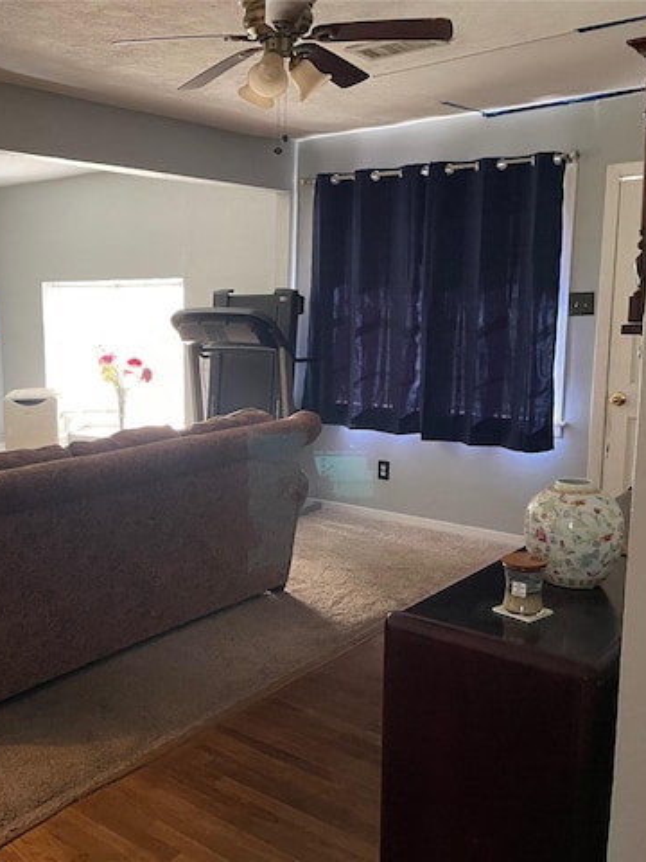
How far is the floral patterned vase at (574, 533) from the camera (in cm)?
169.1
